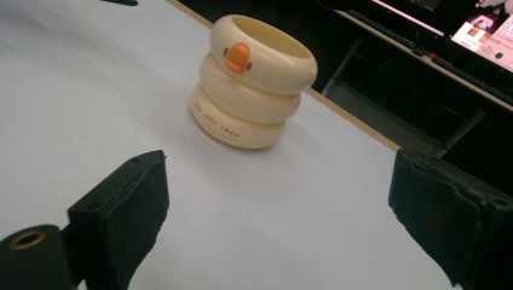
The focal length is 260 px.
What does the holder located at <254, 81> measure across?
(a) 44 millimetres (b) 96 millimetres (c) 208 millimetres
(b) 96 millimetres
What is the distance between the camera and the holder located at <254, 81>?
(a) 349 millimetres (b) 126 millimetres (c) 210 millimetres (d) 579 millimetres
(c) 210 millimetres
